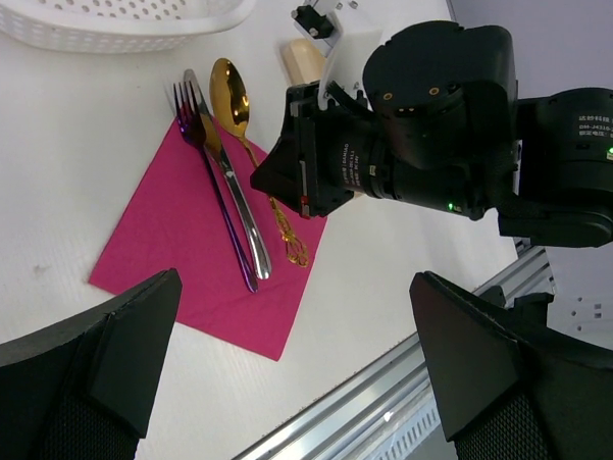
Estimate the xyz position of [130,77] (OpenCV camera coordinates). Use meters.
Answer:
(-0.162, -0.141, 0.365)

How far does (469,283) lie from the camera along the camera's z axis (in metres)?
0.642

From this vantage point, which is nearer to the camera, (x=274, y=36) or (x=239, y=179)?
(x=239, y=179)

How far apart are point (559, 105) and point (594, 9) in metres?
0.610

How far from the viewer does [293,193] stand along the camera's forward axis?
0.342m

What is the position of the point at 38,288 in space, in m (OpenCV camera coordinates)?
(-0.204, 0.044, 0.300)

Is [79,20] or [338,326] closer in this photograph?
[79,20]

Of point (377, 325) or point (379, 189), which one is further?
point (377, 325)

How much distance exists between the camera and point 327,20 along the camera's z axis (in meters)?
0.258

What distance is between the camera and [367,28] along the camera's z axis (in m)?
0.267

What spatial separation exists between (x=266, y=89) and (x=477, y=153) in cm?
30.1

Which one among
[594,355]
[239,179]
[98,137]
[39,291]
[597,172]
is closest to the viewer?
[594,355]

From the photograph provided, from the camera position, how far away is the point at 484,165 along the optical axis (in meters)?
0.218

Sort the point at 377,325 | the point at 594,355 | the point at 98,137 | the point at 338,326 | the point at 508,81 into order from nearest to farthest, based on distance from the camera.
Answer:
1. the point at 594,355
2. the point at 508,81
3. the point at 98,137
4. the point at 338,326
5. the point at 377,325

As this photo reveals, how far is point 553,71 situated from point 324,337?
64.0 cm

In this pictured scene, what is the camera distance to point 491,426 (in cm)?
8.9

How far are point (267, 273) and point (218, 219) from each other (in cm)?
7.5

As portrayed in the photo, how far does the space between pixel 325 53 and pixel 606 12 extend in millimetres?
637

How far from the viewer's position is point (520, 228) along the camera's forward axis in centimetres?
22.6

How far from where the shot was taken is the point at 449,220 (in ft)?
2.074

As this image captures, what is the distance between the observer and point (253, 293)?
1.340 feet

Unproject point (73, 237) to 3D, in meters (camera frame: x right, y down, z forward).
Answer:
(-0.187, 0.006, 0.319)

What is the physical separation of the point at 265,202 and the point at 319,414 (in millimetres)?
240
